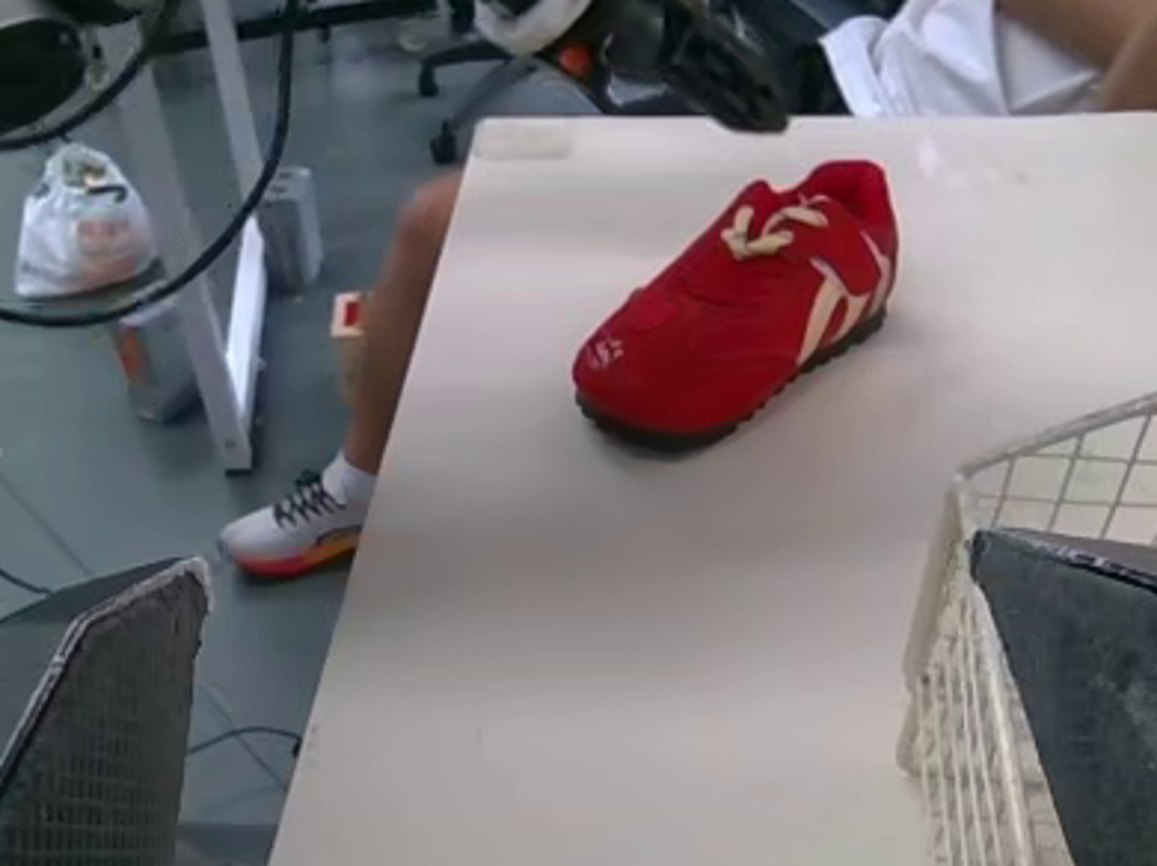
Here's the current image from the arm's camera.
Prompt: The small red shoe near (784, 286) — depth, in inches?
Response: 17.1 inches.

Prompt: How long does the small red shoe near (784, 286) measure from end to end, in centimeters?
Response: 14.9 centimeters.

